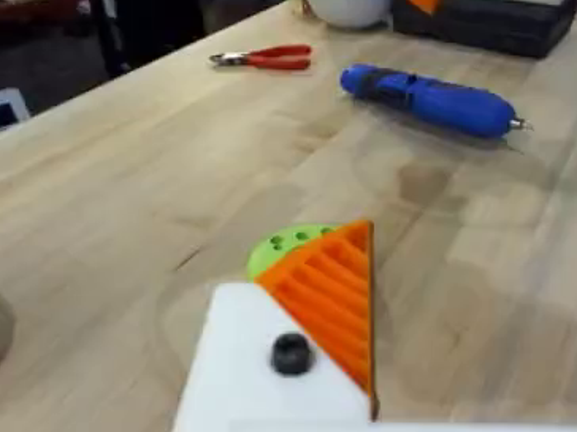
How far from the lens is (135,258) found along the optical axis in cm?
46.4

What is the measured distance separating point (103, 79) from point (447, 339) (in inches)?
123.54

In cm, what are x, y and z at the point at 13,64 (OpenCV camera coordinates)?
(-153.4, -85.9, 349.6)

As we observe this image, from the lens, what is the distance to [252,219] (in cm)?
49.4

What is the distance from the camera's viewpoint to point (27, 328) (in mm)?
414

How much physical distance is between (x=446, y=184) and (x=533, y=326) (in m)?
0.18

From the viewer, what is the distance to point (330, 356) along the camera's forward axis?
13.8 cm

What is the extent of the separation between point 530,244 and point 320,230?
166mm

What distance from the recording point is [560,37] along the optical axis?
765 mm

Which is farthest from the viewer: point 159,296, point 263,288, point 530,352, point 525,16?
point 525,16

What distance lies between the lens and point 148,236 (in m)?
0.49

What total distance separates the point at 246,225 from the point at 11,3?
127.8 centimetres

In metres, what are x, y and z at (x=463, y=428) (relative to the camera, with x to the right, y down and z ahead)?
(0.031, 0.038, 0.100)

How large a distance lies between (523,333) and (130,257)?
0.30 m

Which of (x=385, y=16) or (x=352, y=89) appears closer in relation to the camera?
(x=352, y=89)

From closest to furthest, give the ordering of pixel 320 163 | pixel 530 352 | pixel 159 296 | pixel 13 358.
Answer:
1. pixel 530 352
2. pixel 13 358
3. pixel 159 296
4. pixel 320 163

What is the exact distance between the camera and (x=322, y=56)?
79.0cm

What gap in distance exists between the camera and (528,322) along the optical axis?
14.63 inches

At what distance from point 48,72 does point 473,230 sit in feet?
10.90

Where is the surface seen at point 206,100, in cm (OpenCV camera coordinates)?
(-9.4, -13.6, 69.6)

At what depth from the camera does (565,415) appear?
1.029ft

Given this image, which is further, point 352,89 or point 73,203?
point 352,89

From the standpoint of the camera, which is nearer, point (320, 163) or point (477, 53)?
point (320, 163)
